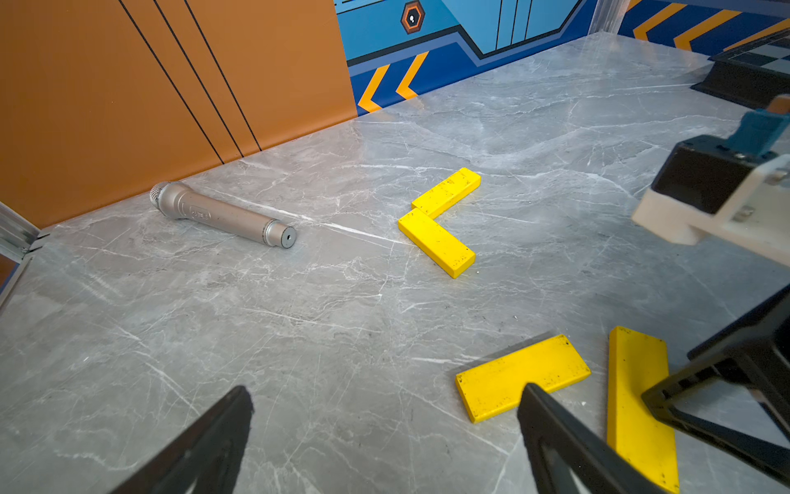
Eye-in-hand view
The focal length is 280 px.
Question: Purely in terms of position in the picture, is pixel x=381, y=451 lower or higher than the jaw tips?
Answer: Lower.

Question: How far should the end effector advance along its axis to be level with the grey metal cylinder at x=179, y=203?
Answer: 288 millimeters.

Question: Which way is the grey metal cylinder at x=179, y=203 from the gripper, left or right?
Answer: Left.

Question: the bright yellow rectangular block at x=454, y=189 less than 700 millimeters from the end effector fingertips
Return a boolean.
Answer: True

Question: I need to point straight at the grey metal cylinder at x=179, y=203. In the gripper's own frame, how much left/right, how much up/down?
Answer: 275 millimeters to the left, 36 millimeters down.

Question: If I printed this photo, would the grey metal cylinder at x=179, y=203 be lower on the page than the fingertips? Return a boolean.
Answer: False.

